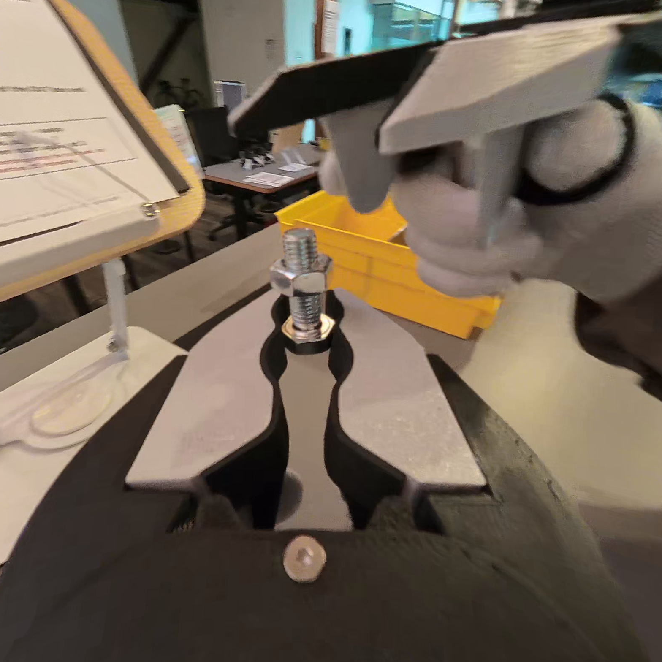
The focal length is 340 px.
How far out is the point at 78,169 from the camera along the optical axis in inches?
9.11

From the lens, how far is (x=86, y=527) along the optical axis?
0.054m

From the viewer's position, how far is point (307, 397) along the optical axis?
340mm

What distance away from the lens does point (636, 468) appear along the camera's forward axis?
30.7 centimetres

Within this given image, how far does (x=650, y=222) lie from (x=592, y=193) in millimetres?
40

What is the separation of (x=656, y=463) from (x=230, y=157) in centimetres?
329.0

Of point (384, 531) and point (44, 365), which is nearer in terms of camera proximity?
point (384, 531)

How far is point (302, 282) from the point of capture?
94mm

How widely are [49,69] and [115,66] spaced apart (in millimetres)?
56

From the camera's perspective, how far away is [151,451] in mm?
66

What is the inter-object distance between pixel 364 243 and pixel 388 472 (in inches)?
14.53

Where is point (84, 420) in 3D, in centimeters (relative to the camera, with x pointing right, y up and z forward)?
(-22.1, -7.9, 28.8)

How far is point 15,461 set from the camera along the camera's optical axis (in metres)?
0.262

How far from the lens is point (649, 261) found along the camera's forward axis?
170 millimetres

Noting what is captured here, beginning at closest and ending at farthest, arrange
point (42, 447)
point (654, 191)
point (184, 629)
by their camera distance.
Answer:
point (184, 629), point (654, 191), point (42, 447)

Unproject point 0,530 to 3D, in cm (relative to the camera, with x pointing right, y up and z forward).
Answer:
(-23.2, -13.9, 22.3)

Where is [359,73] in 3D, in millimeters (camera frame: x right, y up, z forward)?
(9, 90, 118)

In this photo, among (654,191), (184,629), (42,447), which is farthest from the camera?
(42,447)

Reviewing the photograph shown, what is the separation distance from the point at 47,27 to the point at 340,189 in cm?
30.4

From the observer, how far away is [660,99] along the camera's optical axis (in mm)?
4652

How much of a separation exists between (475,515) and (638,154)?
15.1cm

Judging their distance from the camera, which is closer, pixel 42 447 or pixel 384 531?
pixel 384 531
